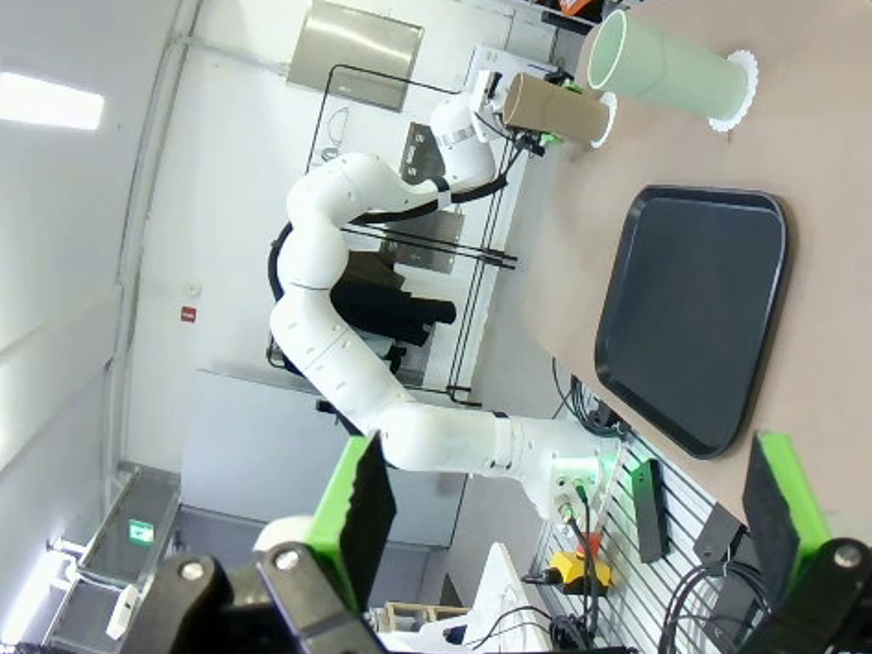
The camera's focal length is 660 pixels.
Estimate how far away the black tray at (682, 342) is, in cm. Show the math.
Physical size ≈ 26.2 cm
Edge pixels: (661, 427), (718, 192)
Size in pixels = √((718 − 661)² + (427 − 192)²) = 242 px
Depth = focal length × physical size ÷ size in pixels = 660 × 26.2 ÷ 242 = 71.5 cm
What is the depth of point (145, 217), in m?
4.059
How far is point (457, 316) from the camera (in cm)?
451.3
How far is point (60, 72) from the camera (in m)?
2.502
